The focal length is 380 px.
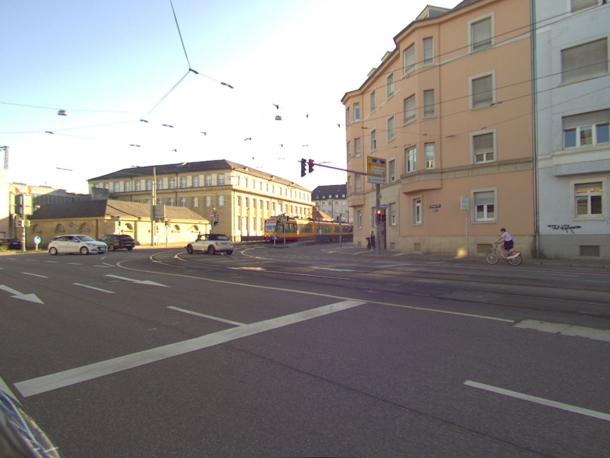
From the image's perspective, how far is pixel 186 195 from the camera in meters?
74.3

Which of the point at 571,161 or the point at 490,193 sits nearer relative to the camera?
the point at 571,161

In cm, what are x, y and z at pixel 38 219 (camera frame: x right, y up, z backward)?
(-3427, 122, -5062)

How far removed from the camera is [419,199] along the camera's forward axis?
83.9ft

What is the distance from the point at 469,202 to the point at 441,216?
6.49 feet

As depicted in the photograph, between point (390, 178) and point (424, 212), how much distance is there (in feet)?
10.7

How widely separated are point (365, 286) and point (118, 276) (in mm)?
8914

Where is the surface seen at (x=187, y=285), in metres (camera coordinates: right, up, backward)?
(-3.36, -1.57, -11.11)

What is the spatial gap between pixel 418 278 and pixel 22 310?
410 inches

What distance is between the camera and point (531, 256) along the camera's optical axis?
20346 mm

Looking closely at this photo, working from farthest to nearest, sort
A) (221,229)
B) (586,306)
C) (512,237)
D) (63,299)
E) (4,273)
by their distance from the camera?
(221,229) → (512,237) → (4,273) → (63,299) → (586,306)

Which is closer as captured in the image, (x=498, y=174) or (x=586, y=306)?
(x=586, y=306)

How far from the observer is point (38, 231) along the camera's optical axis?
168 feet

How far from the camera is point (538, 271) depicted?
51.2ft

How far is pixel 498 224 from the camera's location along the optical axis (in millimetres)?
21594

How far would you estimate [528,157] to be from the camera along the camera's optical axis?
2058cm

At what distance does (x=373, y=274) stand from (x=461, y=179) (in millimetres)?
12798

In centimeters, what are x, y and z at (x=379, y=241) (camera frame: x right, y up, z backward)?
(521, -87, -2633)

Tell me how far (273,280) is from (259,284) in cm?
119

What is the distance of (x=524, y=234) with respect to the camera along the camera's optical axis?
812 inches

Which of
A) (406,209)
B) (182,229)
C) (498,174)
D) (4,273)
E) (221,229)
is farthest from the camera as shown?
(221,229)

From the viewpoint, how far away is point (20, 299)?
935 centimetres
